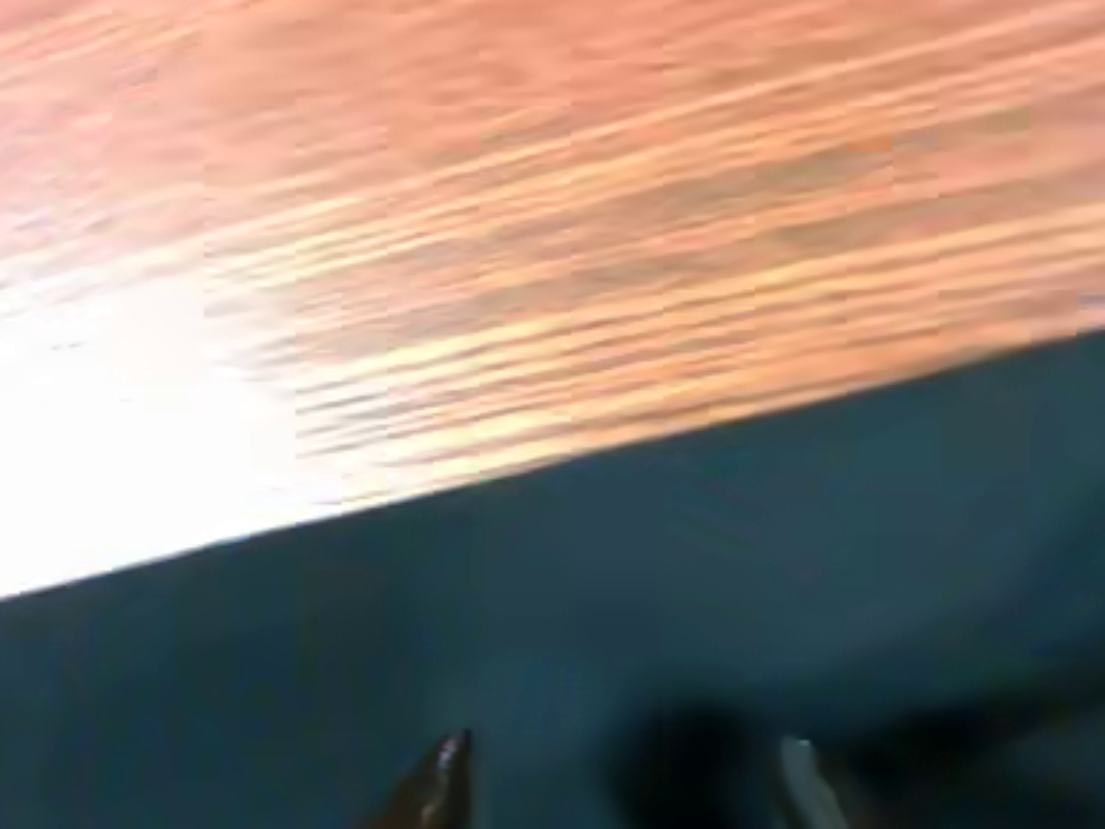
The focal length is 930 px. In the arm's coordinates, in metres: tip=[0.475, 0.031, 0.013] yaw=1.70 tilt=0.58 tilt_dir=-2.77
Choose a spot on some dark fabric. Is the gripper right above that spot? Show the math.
Dark fabric: pixel (67, 773)
Going straight down, the gripper lands at: (680, 736)
Offset right in the image ~ -0.089 m
Offset up in the image ~ -0.009 m
Image right, in the arm's axes = (cos(yaw), sin(yaw)) = (cos(1.70), sin(1.70)) = (-0.129, 0.992)
Image up, in the arm's axes = (-sin(yaw), cos(yaw)) = (-0.992, -0.129)
Move = offset right * image right + offset up * image up = -0.089 * (-0.129, 0.992) + (-0.009) * (-0.992, -0.129) = (0.020, -0.087) m
Target = tip + move = (0.475, 0.031) + (0.020, -0.087) = (0.495, -0.056) m
Distance to move = sqrt(0.020**2 + (-0.087)**2) = 0.089 m
Lined up (within 0.02 m)? 0.089 >= 0.02, so no
